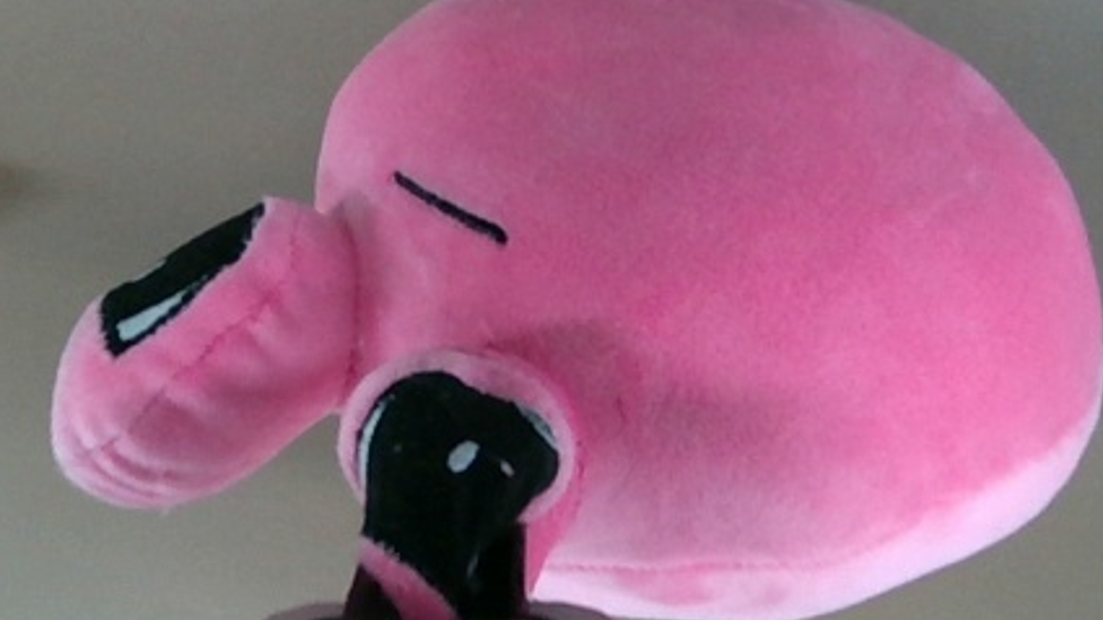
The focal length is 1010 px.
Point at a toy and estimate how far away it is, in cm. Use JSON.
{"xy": [683, 273], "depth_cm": 16.2}
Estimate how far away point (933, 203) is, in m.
0.173
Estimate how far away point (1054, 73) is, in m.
0.336
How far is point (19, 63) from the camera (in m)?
0.452
